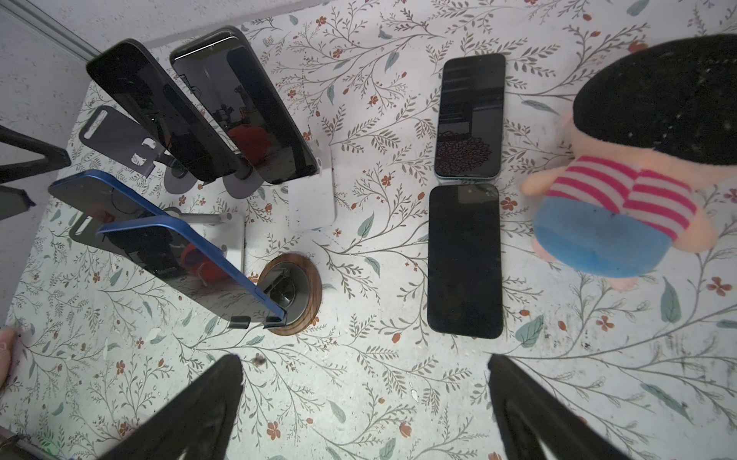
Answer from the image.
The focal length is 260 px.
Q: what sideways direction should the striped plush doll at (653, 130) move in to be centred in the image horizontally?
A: left
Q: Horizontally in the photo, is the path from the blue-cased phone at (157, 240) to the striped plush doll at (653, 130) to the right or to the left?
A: right
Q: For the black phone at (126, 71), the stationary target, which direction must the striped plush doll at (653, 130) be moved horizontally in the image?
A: left
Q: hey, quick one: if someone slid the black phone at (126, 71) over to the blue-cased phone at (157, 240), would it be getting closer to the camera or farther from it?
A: closer
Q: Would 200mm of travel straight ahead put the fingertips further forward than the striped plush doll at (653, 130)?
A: Yes.
